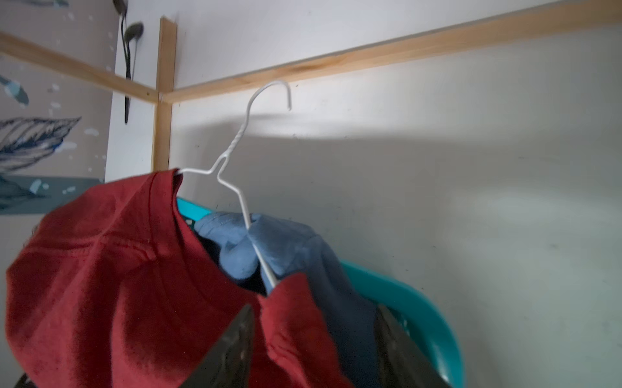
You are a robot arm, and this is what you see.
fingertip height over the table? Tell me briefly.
The drop is 13.7 centimeters.

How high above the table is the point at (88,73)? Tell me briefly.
Its height is 11.0 centimeters.

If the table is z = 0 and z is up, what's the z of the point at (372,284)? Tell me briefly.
It's 10.2 centimeters up.

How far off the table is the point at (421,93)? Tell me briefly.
Its height is 0.0 centimeters.

